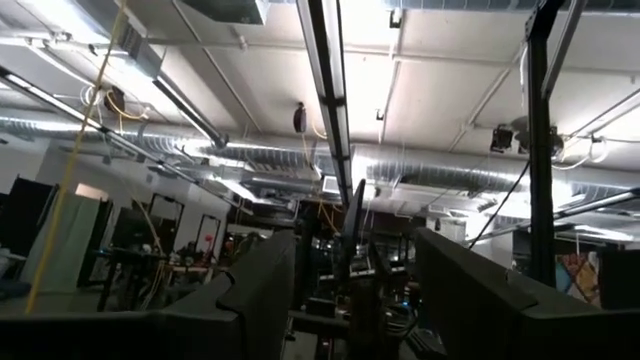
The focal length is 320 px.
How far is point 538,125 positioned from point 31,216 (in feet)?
18.18

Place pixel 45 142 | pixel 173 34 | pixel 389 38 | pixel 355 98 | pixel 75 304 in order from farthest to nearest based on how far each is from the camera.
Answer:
pixel 45 142, pixel 75 304, pixel 355 98, pixel 173 34, pixel 389 38

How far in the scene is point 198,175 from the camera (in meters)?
5.77

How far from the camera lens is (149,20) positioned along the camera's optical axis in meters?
3.08

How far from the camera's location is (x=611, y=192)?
4.01m

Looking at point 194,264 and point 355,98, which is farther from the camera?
point 194,264

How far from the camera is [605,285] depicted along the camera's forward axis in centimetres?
300.6

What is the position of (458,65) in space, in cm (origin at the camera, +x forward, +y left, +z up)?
(299.7, -126.7, 109.9)

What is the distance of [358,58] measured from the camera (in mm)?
3103

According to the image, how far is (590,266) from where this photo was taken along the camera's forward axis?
3.36 meters

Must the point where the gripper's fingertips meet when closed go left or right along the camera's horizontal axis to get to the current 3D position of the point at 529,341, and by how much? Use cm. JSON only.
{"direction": "right", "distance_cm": 2.5}

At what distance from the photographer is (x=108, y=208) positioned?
5.17m

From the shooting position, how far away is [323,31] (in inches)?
67.51

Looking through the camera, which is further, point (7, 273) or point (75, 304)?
point (75, 304)

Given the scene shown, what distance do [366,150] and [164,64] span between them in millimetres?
2801

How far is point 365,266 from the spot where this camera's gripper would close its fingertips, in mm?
617

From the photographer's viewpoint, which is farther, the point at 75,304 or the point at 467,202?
the point at 467,202

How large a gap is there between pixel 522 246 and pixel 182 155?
577.2 cm

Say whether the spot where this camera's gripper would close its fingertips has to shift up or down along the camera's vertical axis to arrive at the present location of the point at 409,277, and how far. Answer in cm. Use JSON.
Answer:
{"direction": "down", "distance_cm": 16.7}

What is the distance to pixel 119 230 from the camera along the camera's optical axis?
4.25 meters

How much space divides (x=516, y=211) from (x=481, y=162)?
121.4 centimetres

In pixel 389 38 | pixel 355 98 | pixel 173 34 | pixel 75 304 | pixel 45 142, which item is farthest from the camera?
pixel 45 142

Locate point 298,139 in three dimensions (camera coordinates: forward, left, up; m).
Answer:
(4.985, 0.369, 0.675)

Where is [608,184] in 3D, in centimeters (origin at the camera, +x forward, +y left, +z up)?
(398.7, -356.6, -1.3)

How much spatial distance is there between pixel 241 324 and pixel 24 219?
5.57 m

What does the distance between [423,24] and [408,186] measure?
2933 millimetres

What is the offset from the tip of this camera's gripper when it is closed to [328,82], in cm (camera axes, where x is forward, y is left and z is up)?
(206.4, -3.0, 69.7)
